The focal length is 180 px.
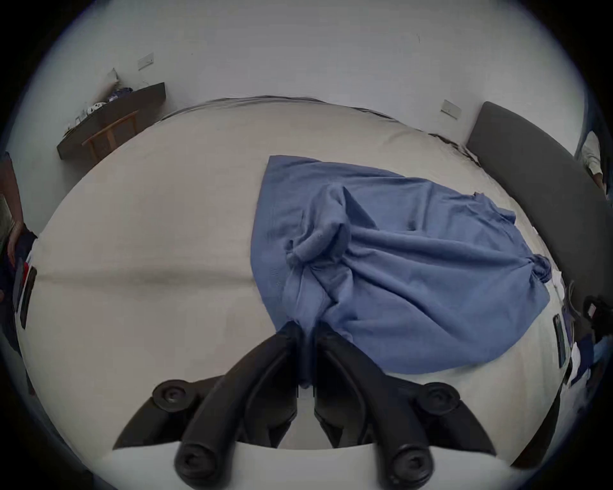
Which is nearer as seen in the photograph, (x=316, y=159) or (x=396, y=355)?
(x=396, y=355)

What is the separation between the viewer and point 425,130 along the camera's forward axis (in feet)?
3.026

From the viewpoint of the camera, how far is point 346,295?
126 millimetres

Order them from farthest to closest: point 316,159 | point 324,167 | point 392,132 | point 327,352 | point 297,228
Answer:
1. point 392,132
2. point 316,159
3. point 324,167
4. point 297,228
5. point 327,352

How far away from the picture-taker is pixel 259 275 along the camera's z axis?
14.6cm

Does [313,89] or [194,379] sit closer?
[194,379]

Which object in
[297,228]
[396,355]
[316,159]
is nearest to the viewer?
[396,355]

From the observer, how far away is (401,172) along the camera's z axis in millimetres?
320

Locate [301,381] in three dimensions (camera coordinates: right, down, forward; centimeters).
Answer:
(-0.3, 7.7, 8.4)

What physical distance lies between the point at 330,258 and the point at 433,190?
11.66 inches

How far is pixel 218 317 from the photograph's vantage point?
12.0cm

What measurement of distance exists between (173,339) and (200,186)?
199 mm

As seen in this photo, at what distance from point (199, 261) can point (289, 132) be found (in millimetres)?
380

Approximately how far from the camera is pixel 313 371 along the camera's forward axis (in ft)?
0.275

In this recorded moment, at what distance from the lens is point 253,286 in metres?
0.141

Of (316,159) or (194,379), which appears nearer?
(194,379)

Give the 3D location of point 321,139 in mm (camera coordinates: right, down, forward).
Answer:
(34, -249, 376)

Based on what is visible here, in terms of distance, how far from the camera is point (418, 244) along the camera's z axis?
0.172m

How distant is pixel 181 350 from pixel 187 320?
0.025m

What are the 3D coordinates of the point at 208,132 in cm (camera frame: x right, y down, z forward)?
(-26.1, -30.0, 37.3)

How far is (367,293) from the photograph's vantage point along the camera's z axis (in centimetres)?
14.1

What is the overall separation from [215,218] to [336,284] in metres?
0.145

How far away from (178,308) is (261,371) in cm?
10.3
